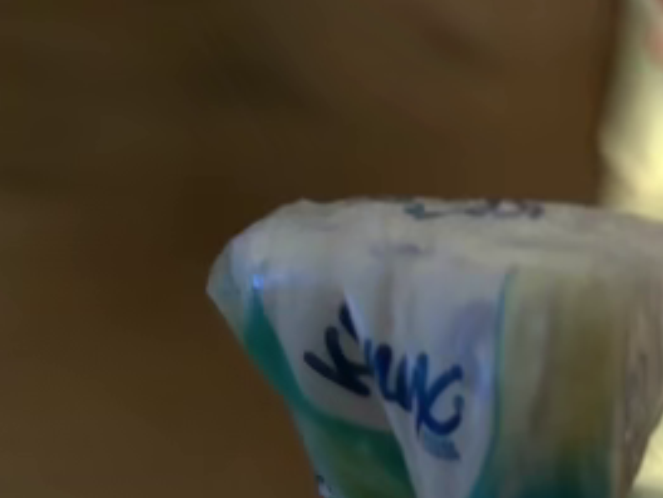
Query: Could you estimate how far pixel (229, 144) is from the camera? A rough figure will do.
Result: Approximately 324 mm.
Query: Could you estimate how far pixel (561, 26) is from the camera? A rough figure will do.
Result: Approximately 372 mm.
Query: Could you estimate how far pixel (46, 330) is from the camera? A rough figure will do.
Result: Approximately 291 mm.
Query: Could you estimate how far pixel (227, 451) is from the camera? A rough figure will do.
Result: Approximately 288 mm.
Query: Could you estimate how far pixel (415, 104) is from the camera? A rough figure will do.
Result: Approximately 345 mm.
Query: Could you estimate how far pixel (455, 469) is from the camera? A rough figure will do.
Result: Approximately 75 mm.
